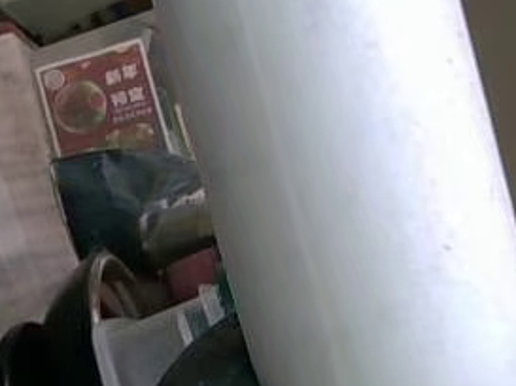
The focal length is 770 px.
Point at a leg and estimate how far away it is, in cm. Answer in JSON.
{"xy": [309, 74], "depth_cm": 6.7}
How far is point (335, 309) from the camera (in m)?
0.069
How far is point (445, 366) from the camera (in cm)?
7.0
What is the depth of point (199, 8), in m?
0.067
